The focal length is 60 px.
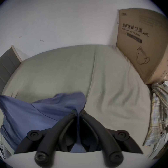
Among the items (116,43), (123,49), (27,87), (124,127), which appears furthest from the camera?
(116,43)

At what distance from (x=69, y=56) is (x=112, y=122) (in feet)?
1.73

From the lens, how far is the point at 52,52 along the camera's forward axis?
1.959 feet

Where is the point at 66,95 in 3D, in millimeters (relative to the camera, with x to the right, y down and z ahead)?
(-77, 51, 260)

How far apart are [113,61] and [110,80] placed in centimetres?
18.9

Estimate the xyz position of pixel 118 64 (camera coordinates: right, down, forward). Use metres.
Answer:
(0.253, -0.142, 0.397)

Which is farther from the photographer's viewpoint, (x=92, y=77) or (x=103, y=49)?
(x=103, y=49)

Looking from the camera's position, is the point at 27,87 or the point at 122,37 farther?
the point at 122,37

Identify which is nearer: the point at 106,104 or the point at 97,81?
the point at 106,104

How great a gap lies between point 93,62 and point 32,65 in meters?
0.61

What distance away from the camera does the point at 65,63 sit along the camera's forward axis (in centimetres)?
42.3

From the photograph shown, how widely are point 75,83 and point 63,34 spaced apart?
0.62 metres

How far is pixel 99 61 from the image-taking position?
0.42 meters

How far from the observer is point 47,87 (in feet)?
1.00

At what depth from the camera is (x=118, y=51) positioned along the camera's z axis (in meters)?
0.53

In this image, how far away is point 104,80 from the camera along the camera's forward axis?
316mm

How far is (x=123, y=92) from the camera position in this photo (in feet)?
0.88

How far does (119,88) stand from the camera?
0.28 m

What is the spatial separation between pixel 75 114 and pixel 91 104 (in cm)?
16.9

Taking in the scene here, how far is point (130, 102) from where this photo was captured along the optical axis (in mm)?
238

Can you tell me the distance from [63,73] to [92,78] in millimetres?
176

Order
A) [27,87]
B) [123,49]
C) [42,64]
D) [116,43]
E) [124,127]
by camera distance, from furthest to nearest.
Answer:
[116,43] > [123,49] > [42,64] > [27,87] > [124,127]

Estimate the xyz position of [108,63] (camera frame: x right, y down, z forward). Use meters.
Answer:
(0.172, -0.139, 0.398)
